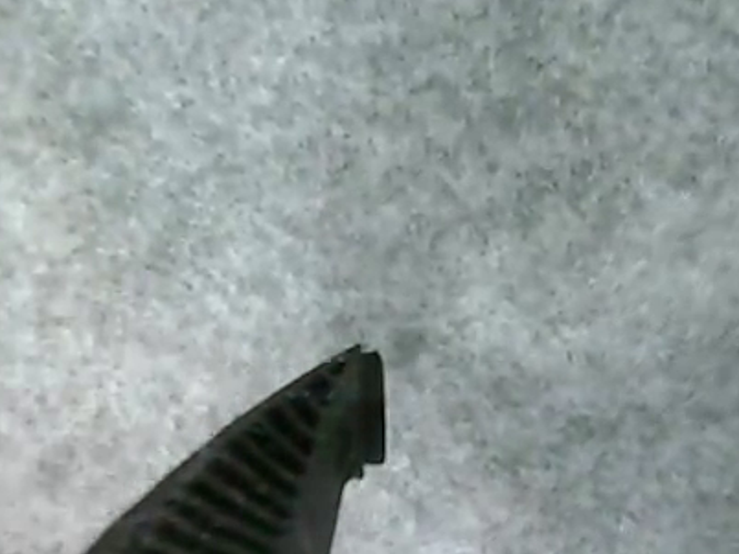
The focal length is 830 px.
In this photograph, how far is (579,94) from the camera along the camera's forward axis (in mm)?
110

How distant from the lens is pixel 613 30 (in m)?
0.106

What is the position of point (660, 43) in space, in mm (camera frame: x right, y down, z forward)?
(38, -30, 106)

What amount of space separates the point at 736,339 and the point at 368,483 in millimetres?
60

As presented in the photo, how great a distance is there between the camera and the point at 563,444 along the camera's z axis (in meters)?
0.125

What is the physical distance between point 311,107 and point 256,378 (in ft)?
0.139

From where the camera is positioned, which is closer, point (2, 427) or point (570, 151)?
point (570, 151)

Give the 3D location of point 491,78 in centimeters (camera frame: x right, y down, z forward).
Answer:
(1.6, -2.7, 11.1)

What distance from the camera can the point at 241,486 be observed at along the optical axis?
9.8cm

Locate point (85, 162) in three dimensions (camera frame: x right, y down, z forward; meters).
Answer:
(-0.040, -0.016, 0.123)

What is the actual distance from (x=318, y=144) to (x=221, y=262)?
23 millimetres

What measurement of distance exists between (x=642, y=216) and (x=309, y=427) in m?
0.053

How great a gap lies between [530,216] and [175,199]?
51mm

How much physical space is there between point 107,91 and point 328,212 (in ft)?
0.113

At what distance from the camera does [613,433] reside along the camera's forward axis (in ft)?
0.405

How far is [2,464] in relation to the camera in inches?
5.66

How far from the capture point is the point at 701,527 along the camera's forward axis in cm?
12.6

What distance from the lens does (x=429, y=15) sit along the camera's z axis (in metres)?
0.110

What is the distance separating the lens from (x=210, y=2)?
114 mm
